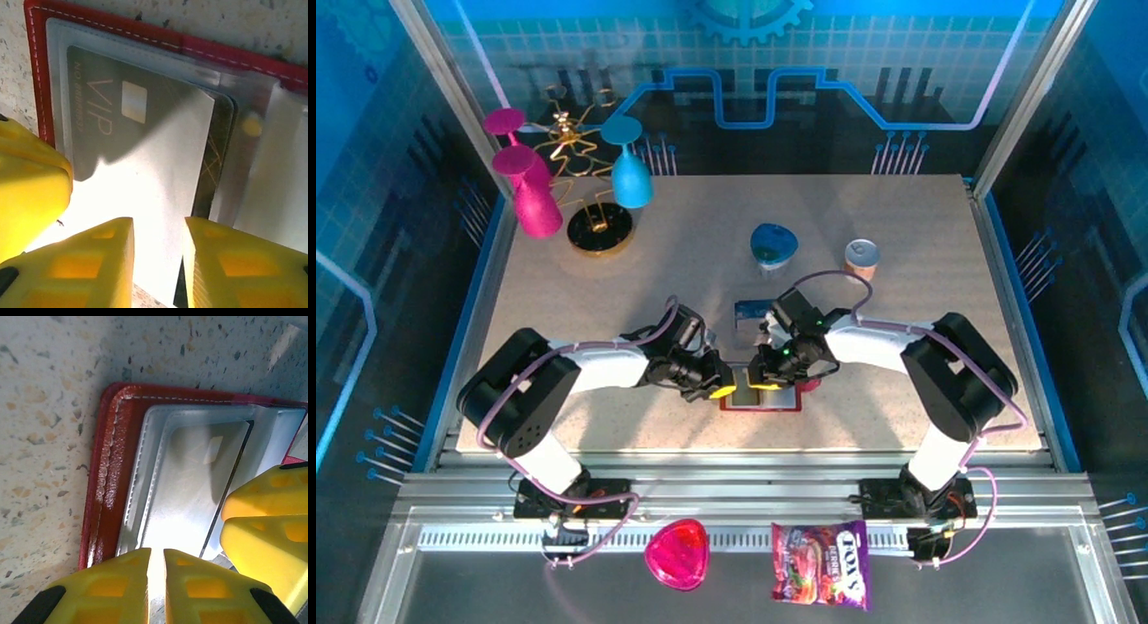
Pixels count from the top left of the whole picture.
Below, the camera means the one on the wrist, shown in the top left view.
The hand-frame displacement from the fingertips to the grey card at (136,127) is zero inches left, one inch up and one inch forward.
